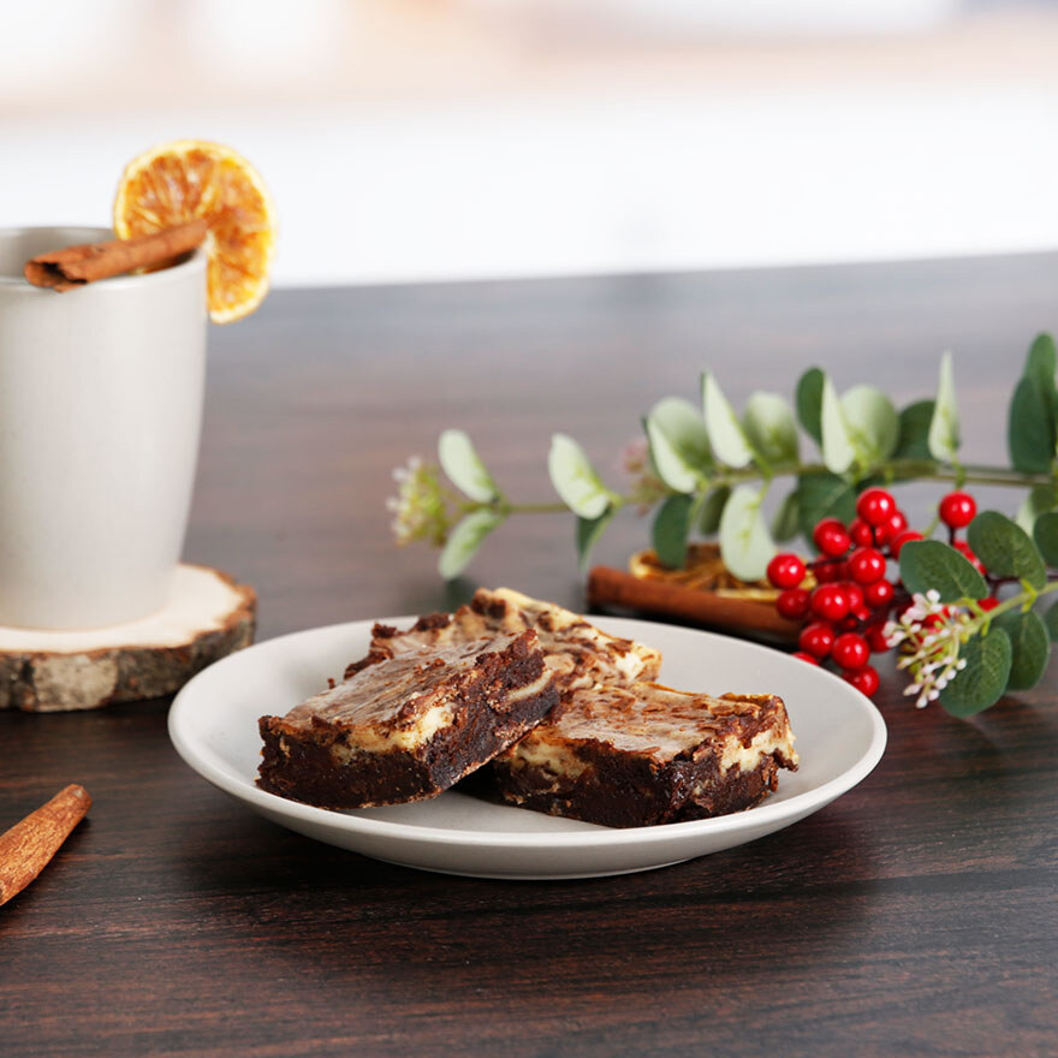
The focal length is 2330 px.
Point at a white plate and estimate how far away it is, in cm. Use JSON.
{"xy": [505, 828], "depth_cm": 58.4}
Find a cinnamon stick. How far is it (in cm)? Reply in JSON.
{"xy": [684, 602], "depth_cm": 74.7}
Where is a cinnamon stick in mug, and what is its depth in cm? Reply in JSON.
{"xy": [112, 257], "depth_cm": 67.4}
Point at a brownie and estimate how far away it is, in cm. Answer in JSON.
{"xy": [516, 617], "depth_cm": 65.6}
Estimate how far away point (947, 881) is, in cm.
57.8
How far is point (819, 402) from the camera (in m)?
0.765
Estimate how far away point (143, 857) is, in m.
0.593
